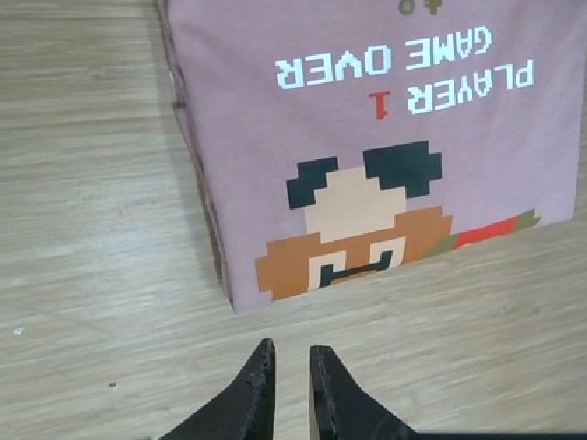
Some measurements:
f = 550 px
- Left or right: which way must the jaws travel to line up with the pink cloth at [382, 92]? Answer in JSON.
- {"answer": "right"}
